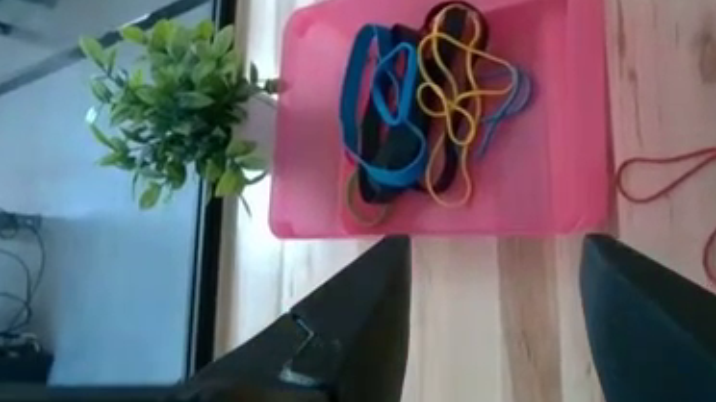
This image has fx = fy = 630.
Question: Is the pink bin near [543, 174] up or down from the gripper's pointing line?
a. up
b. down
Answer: b

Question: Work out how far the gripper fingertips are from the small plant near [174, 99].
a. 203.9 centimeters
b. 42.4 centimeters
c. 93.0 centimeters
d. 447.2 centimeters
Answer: b

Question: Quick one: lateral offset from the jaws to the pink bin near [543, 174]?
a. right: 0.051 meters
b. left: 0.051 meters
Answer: a

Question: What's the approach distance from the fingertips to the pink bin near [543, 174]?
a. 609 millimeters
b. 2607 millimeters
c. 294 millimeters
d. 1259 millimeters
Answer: c

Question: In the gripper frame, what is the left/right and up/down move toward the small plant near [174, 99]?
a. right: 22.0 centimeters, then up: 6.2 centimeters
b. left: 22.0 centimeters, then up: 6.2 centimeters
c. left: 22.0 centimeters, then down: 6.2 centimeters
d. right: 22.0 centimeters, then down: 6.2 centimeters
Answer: c

